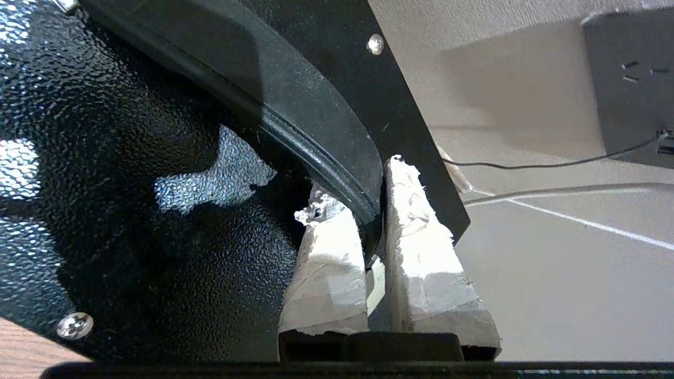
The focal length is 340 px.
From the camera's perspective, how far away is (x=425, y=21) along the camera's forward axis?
293 millimetres

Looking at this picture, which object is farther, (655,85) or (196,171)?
(655,85)

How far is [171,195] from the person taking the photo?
0.108 meters

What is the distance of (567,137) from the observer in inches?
13.25

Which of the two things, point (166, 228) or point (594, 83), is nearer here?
point (166, 228)

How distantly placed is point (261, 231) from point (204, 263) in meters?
0.023

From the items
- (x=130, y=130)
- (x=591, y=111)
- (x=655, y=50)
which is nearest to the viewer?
(x=130, y=130)

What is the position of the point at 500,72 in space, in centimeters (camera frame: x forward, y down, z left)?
(30.5, -10.8, -14.6)

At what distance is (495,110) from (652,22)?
0.156m

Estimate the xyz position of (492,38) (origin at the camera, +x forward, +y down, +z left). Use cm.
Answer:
(27.5, -12.5, -12.6)

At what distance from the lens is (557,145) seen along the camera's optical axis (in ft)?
1.168

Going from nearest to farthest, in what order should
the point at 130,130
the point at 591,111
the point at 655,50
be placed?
the point at 130,130 → the point at 655,50 → the point at 591,111

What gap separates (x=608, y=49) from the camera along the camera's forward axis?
234 millimetres

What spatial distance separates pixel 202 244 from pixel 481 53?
0.285 meters

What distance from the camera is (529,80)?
0.297m

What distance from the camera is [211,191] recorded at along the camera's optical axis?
4.51 inches

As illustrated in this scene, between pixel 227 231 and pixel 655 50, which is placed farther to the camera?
pixel 655 50

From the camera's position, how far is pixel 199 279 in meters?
0.120

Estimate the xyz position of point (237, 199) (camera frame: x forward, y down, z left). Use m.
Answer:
(0.121, 0.003, 0.036)

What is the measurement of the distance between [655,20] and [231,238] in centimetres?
27.1

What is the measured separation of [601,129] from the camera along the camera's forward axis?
0.304 meters

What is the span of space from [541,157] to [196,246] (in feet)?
1.316
